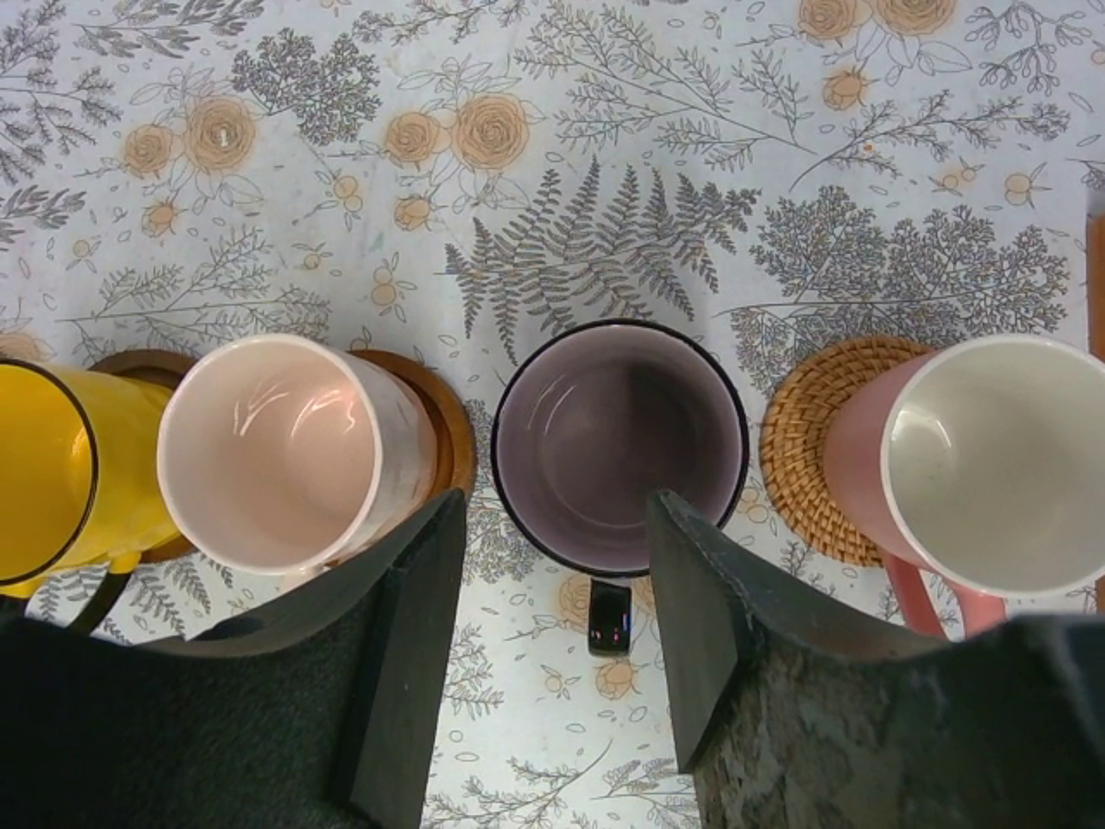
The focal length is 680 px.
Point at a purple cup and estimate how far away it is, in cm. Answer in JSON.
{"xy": [618, 413], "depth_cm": 31.6}
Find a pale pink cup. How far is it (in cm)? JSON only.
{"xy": [964, 458], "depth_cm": 28.9}
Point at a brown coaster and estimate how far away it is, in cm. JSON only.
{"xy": [815, 389], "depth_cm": 31.4}
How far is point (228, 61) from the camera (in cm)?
35.7
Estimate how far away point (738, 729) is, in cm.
7.6
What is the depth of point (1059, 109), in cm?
31.3
